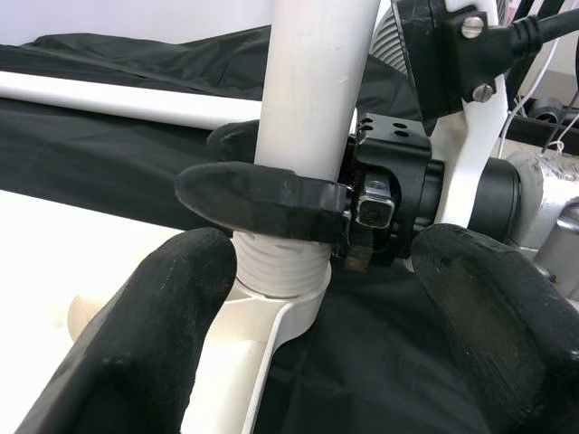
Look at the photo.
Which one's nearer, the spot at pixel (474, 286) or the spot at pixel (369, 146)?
The spot at pixel (474, 286).
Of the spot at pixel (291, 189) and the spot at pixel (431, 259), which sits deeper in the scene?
The spot at pixel (291, 189).
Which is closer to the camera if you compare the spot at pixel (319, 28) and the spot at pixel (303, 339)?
I'd say the spot at pixel (319, 28).
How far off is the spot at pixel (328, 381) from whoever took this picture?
I'd estimate 7.7 in.
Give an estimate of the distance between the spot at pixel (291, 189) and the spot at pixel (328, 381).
4.6 in
